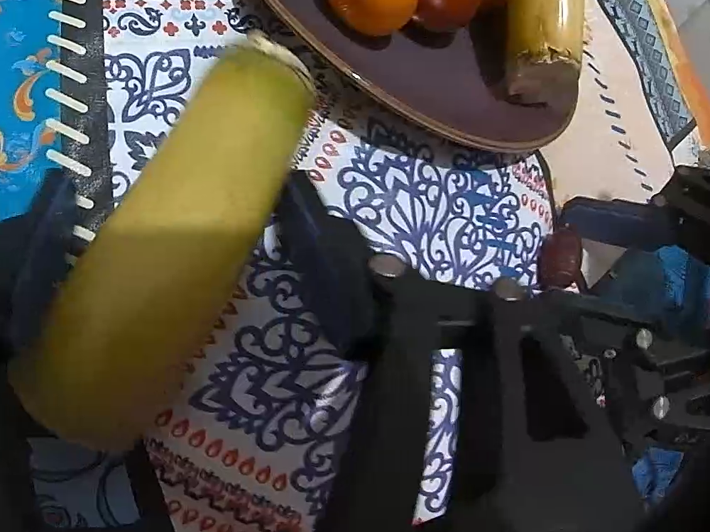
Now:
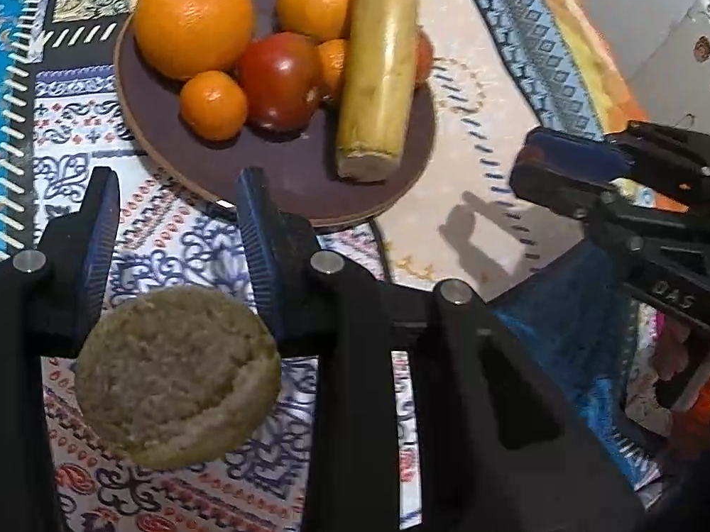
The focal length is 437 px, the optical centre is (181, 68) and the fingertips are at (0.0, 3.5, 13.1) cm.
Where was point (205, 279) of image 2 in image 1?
[382, 234]
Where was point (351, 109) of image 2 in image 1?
[533, 5]
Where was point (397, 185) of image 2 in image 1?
[564, 109]
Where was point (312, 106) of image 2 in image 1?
[477, 1]
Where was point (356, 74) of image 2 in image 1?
out of view
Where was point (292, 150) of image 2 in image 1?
[447, 60]
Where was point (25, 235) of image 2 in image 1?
[96, 185]
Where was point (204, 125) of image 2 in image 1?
[369, 10]
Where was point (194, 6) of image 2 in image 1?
out of view
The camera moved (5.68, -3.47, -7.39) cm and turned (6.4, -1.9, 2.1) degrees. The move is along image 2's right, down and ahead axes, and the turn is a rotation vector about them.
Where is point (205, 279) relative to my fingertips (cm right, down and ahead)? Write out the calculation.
In image 1: (382, 234)
Lens distortion: too large to triangulate
Estimated depth: about 18.0 cm
Right of the camera: about 1.1 cm
Down from the camera: about 9.5 cm
Offset = (right, down, depth) - fingertips = (1.1, 9.5, 18.0) - (0.0, 3.5, 13.1) = (1.1, 6.0, 4.9) cm
Would closing now pinch that exact spot? no
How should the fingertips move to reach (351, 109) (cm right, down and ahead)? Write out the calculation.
In image 1: (533, 5)
Lens distortion: too large to triangulate
Estimated depth: about 19.6 cm
Right of the camera: about 8.1 cm
Down from the camera: about 2.0 cm
Offset = (right, down, depth) - fingertips = (8.1, 2.0, 19.6) - (0.0, 3.5, 13.1) = (8.1, -1.5, 6.5) cm
Would closing now pinch that exact spot? no
